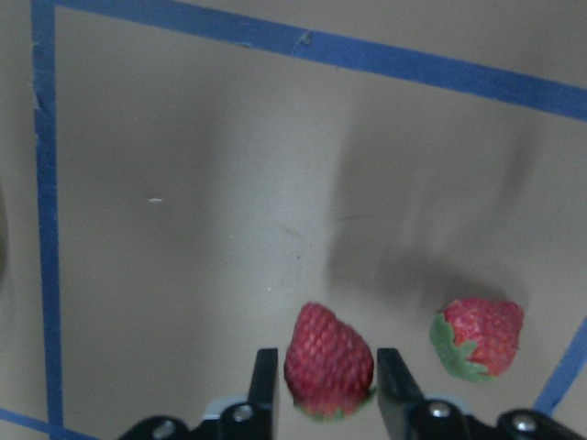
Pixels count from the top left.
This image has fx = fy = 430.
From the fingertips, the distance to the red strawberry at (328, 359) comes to 1 inch.
